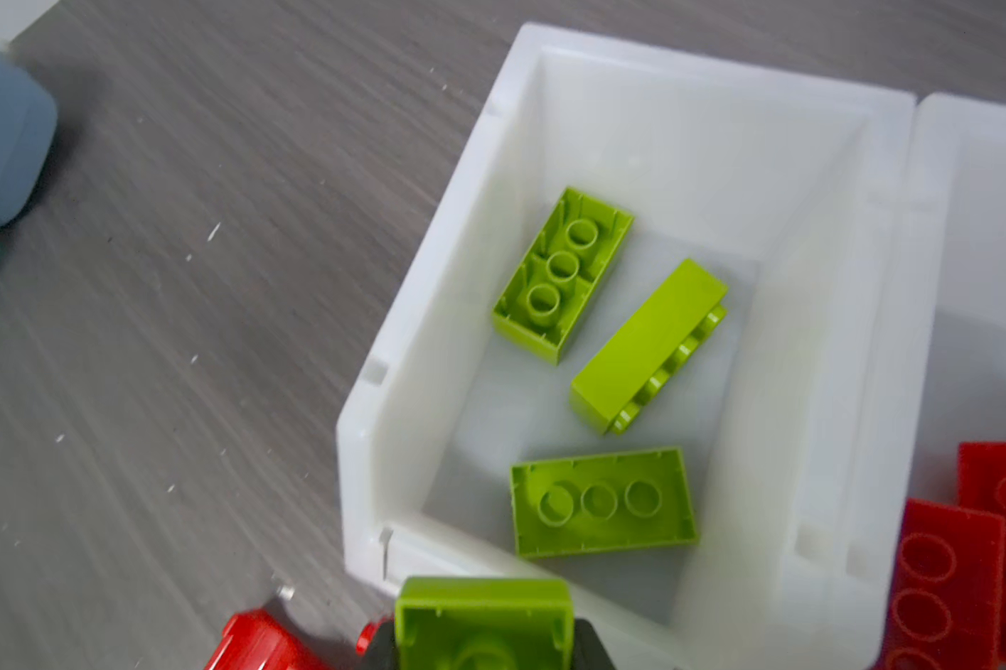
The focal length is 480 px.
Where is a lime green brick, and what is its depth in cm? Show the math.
Pixel: (668, 327)
Edges: (623, 325), (676, 371)
Apparent size = √((676 − 623)² + (371 − 325)²) = 70 px
Physical size ≈ 2.5 cm
Depth = focal length × physical size / apparent size = 480 × 2.5 / 70 = 17.1 cm
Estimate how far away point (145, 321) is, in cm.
24.5
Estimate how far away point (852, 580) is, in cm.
10.2
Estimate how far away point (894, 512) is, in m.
0.104
